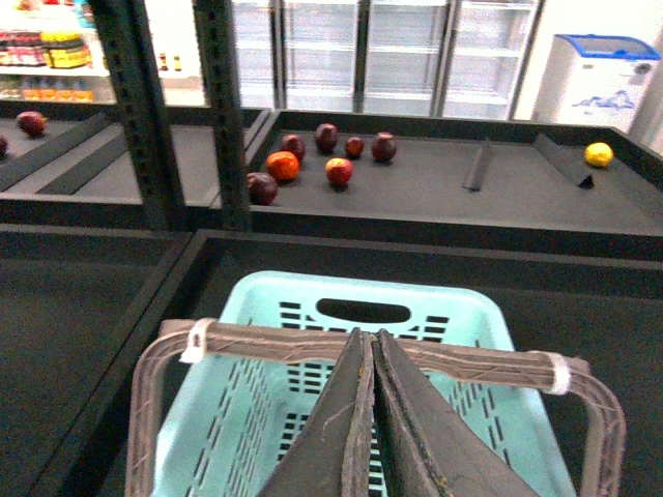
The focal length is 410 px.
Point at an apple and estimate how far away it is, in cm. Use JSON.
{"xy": [339, 168], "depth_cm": 110.7}
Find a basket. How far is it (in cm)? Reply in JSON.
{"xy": [238, 413], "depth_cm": 41.2}
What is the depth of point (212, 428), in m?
0.351
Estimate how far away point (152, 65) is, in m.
0.669
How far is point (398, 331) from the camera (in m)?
0.471
